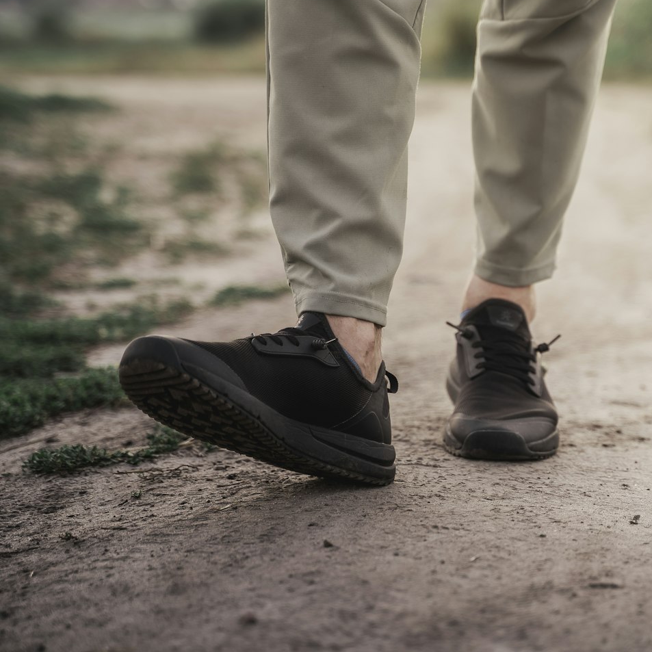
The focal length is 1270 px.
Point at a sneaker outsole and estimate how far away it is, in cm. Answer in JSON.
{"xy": [239, 425], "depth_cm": 119.0}
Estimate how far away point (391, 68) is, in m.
1.279
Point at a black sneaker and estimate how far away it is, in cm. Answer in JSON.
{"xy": [269, 399], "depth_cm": 122.4}
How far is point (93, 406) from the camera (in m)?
1.658
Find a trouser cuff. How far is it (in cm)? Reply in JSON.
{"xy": [342, 306], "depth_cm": 126.9}
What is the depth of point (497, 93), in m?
1.515
